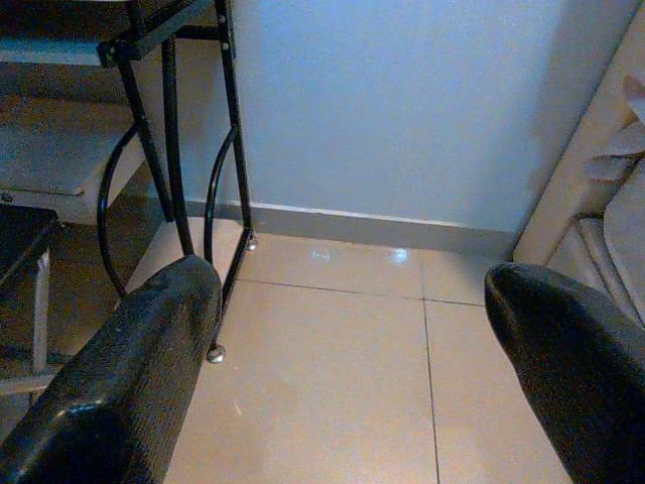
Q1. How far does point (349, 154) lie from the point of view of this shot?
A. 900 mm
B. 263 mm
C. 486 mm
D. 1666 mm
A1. A. 900 mm

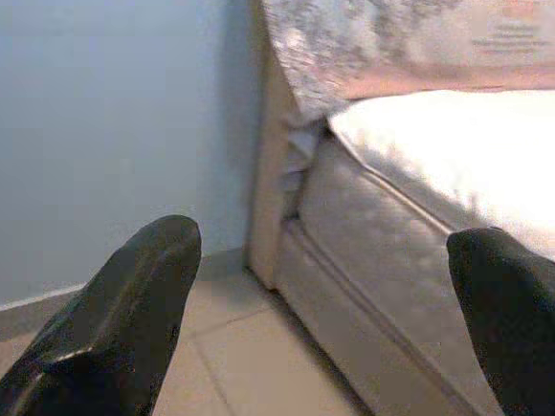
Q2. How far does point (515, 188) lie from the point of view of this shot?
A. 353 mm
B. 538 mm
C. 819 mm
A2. B. 538 mm

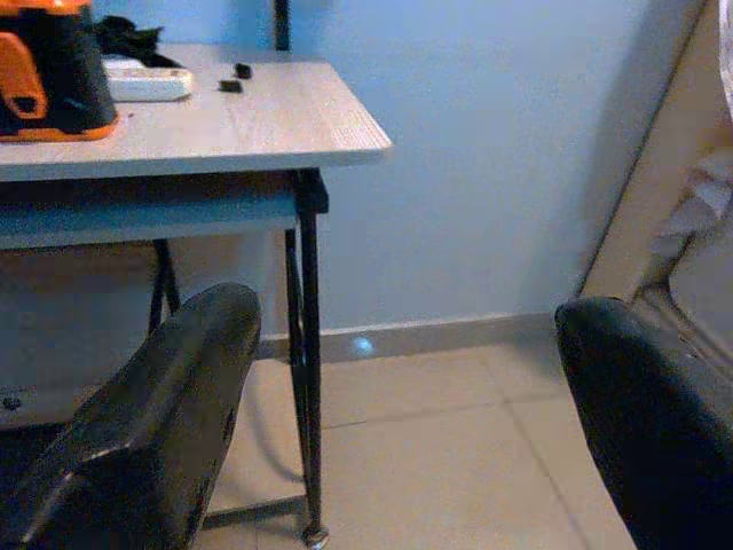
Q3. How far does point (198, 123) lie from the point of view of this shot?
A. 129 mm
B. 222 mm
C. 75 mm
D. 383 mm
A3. D. 383 mm

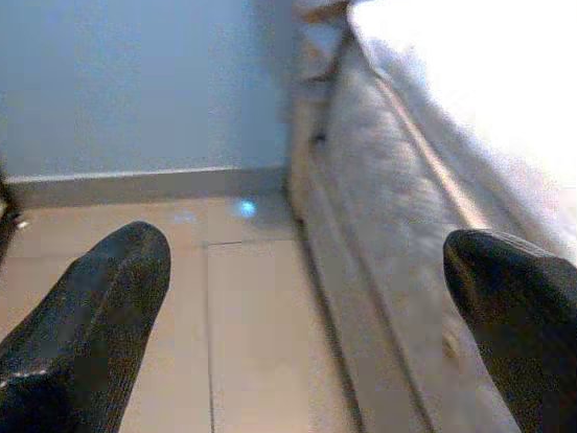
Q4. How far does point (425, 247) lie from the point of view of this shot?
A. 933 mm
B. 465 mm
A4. B. 465 mm

